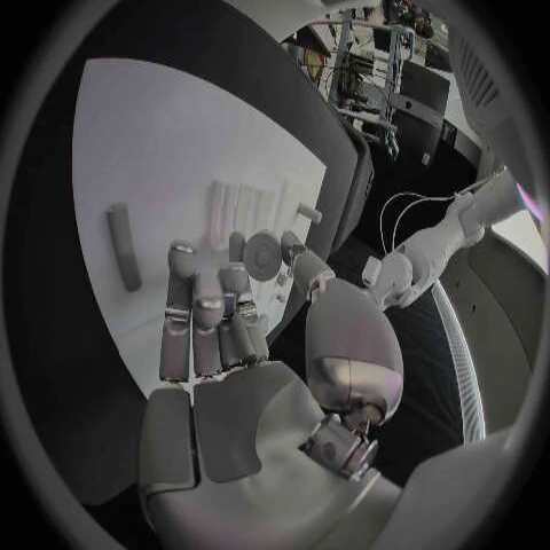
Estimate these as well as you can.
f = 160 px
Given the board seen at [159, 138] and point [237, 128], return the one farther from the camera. Point [237, 128].
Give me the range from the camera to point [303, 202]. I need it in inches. 10.8 in.
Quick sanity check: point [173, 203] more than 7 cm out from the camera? Yes.
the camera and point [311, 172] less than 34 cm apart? Yes.
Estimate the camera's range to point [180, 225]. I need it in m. 0.118 m.
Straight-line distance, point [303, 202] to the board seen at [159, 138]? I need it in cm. 24.5 cm.
